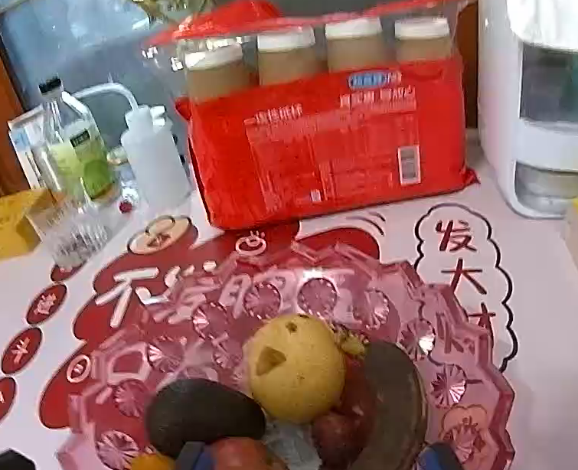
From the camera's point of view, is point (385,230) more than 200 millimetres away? Yes.
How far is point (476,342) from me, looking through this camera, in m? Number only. 0.262
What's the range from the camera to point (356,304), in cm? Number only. 33.6
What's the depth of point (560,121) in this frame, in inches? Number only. 14.3
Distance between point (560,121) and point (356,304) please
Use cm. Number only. 25.2
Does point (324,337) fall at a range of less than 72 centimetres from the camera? Yes.
